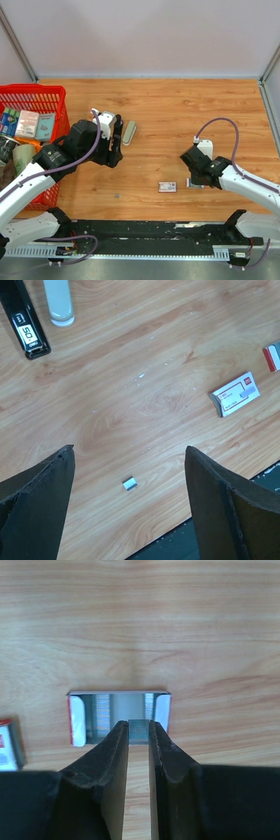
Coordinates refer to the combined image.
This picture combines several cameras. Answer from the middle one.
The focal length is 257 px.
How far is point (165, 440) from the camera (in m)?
0.358
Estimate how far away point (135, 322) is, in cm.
34.6
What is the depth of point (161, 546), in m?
0.359
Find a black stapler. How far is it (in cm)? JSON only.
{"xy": [19, 313], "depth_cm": 28.1}
